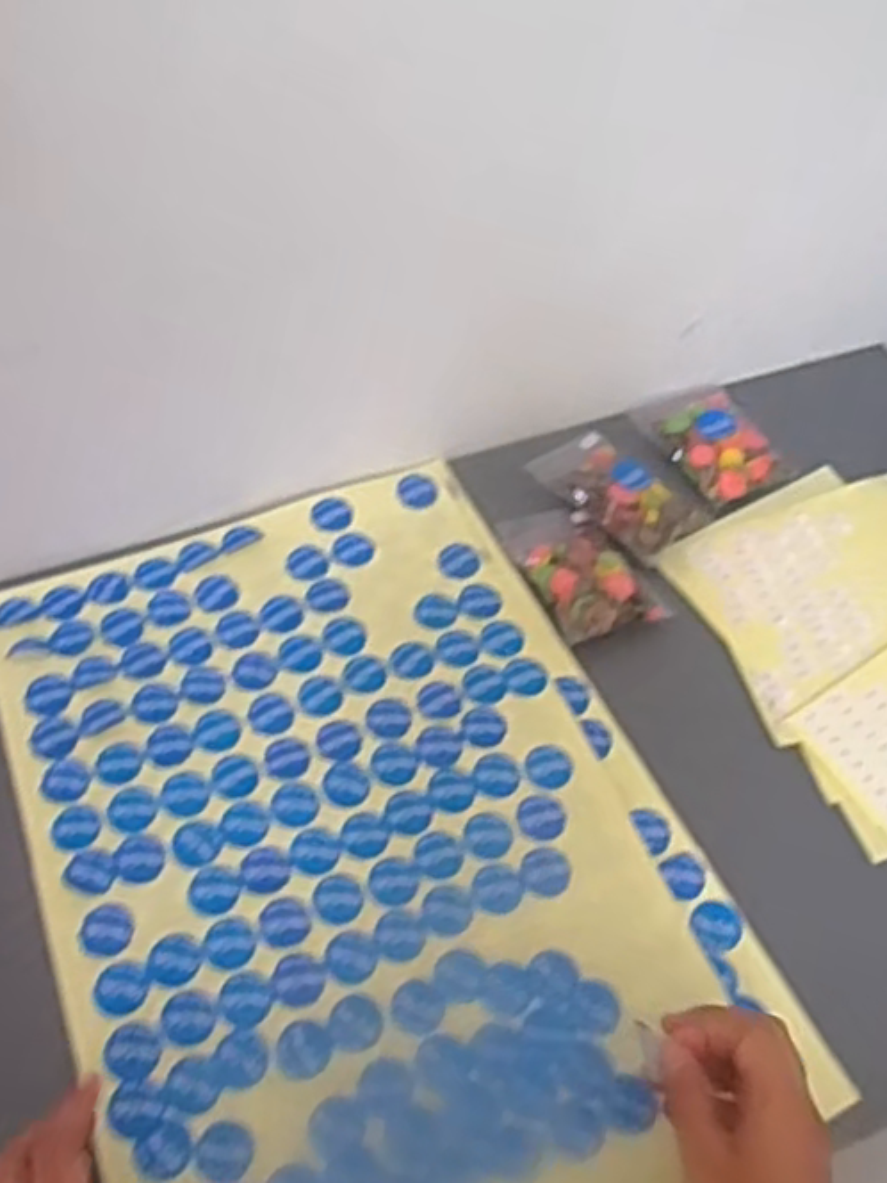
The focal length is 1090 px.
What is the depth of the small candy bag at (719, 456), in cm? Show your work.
Edge pixels: (668, 396), (759, 495)
True size ≈ 9.7 cm
Size in the image = √((759 - 668)² + (495 - 396)²) = 134 px
Depth = focal length × true size / size in the image = 1090 × 9.7 / 134 = 78.9 cm
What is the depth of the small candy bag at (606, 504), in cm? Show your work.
Edge pixels: (553, 448), (678, 537)
True size ≈ 10.7 cm
Size in the image = √((678 - 553)² + (537 - 448)²) = 153 px
Depth = focal length × true size / size in the image = 1090 × 10.7 / 153 = 76.2 cm
